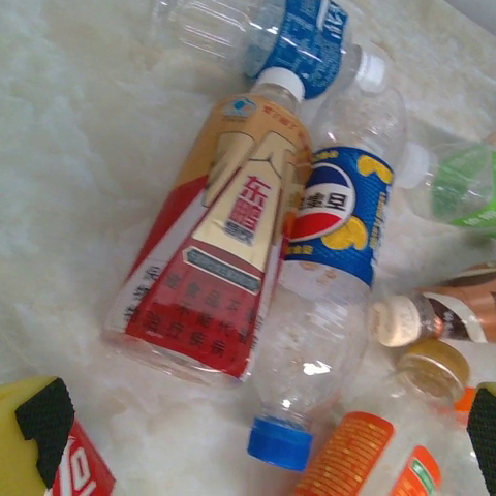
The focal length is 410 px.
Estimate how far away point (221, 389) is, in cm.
22.3
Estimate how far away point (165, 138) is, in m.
0.249
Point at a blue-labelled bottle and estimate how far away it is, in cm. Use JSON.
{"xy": [315, 336], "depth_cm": 21.0}
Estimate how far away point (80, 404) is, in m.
0.193
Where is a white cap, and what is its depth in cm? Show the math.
Location: (278, 76)
Edge pixels: (261, 73), (304, 89)
Size in pixels = √((304 − 261)² + (89 − 73)²) = 46 px
Physical size ≈ 2.8 cm
Depth = focal length × physical size ÷ size in pixels = 410 × 2.8 ÷ 46 = 25.0 cm
